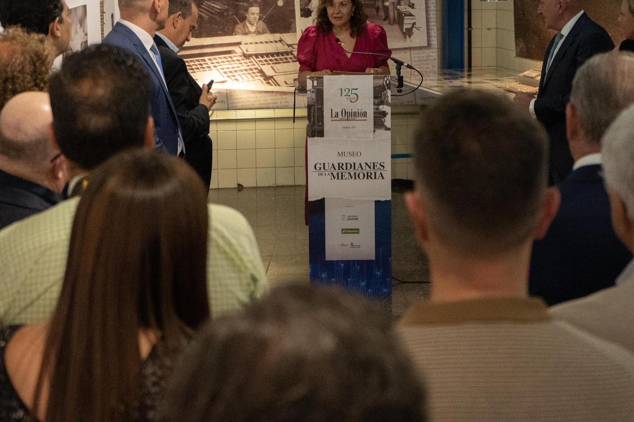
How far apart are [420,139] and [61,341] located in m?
0.66

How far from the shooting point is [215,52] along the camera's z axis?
358 inches

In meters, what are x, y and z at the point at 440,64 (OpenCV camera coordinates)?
(1.31, -1.56, 9.86)

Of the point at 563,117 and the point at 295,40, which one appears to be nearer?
the point at 563,117

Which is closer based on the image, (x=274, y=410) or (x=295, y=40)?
(x=274, y=410)

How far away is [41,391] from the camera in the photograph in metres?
1.56

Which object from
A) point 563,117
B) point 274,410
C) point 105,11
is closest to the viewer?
point 274,410

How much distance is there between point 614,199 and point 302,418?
124 cm

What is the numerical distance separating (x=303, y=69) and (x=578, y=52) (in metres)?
2.40

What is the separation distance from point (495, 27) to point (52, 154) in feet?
27.1

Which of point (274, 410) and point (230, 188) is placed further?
point (230, 188)

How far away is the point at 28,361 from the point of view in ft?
5.31

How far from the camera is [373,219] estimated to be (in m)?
5.24

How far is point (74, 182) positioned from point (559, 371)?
4.54 ft

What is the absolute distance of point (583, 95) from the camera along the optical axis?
248 centimetres

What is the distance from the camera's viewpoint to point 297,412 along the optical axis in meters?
0.73

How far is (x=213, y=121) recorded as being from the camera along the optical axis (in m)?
9.03

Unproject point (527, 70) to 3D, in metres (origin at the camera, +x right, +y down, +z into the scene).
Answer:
(2.14, -1.42, 9.36)

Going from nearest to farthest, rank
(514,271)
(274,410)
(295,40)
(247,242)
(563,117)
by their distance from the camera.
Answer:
(274,410) → (514,271) → (247,242) → (563,117) → (295,40)

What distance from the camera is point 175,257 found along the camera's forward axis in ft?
5.06

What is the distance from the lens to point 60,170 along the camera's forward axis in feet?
8.72

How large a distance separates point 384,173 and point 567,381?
155 inches

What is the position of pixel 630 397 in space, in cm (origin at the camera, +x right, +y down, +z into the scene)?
(44, 26, 130)
